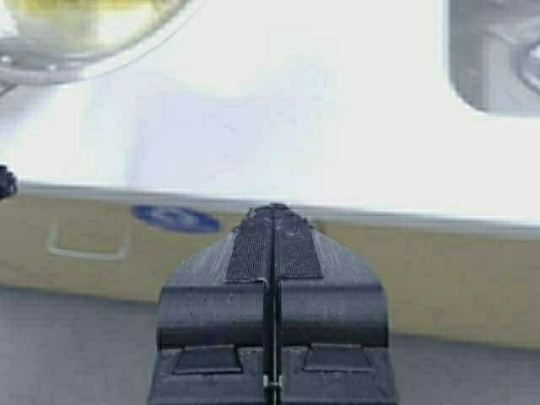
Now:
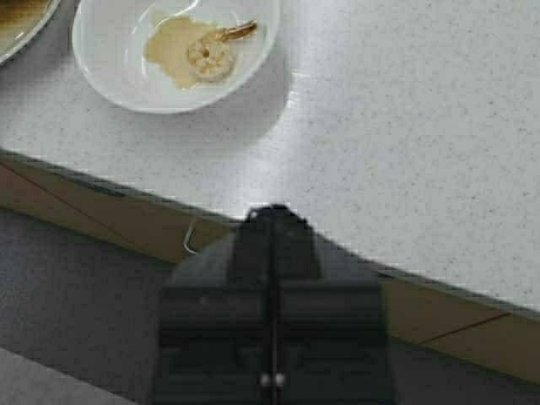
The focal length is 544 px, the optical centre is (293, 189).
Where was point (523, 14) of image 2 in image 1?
out of view
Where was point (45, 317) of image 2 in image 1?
out of view
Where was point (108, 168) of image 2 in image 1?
out of view
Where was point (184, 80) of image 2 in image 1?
out of view
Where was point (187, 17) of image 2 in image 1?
out of view
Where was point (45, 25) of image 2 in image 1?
out of view
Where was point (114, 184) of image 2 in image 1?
out of view
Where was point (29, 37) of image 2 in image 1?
out of view
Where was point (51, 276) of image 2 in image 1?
out of view
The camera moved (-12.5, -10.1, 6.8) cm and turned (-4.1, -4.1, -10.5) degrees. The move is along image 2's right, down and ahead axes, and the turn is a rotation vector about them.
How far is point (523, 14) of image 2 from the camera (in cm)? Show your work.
Match in image 1: out of view, so can't triangulate
Depth by eye ≈ 39.3 cm
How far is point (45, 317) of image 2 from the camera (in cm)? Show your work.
Match in image 1: out of view, so can't triangulate
Depth by eye ≈ 129.3 cm
